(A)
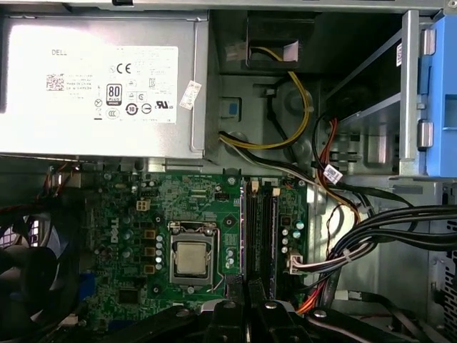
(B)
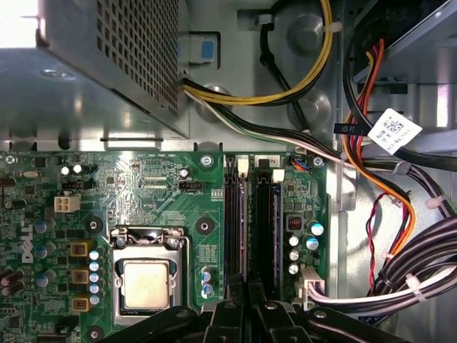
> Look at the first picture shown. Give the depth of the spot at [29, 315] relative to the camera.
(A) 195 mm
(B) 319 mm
A
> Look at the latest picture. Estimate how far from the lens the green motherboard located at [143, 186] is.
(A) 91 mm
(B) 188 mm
B
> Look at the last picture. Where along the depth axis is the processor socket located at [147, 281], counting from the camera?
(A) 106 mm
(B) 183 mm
B
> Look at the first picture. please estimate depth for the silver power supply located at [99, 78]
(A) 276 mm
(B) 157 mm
B
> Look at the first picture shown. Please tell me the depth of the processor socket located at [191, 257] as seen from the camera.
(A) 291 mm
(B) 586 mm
A
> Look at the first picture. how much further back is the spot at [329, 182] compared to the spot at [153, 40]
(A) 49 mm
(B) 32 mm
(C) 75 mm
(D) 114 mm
D
